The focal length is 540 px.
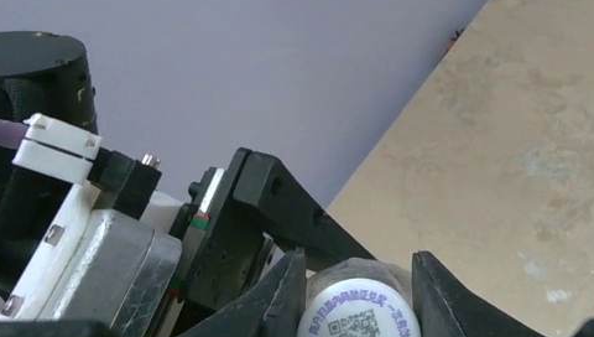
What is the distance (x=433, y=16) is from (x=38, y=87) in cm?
62.1

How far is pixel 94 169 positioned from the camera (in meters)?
0.161

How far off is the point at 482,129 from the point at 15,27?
1.649ft

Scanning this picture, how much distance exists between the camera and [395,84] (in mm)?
751

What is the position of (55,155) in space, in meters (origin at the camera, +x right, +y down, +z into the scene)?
(-0.065, -0.004, 0.156)

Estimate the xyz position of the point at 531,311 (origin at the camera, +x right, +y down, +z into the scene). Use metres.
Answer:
(0.224, 0.137, 0.496)

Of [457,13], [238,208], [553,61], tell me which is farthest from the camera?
[457,13]

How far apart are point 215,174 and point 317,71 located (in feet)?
1.573

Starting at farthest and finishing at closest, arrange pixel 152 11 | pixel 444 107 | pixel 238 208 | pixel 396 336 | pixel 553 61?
pixel 444 107, pixel 553 61, pixel 152 11, pixel 238 208, pixel 396 336

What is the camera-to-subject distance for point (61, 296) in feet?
0.479

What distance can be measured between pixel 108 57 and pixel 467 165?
1.348 ft

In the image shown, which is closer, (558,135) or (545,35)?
(558,135)

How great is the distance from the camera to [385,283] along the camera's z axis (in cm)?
11.1

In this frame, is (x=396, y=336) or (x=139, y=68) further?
(x=139, y=68)

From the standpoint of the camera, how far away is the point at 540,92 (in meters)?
0.607

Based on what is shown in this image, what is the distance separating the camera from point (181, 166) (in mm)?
649

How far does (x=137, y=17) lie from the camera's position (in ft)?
1.831

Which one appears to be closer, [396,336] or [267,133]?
[396,336]

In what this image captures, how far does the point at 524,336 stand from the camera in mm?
74

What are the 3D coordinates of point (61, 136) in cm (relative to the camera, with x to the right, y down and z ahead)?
(-6.4, -0.9, 15.7)

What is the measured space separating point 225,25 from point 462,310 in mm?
553

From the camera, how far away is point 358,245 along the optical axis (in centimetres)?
24.8

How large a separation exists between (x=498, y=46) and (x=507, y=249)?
29.0cm
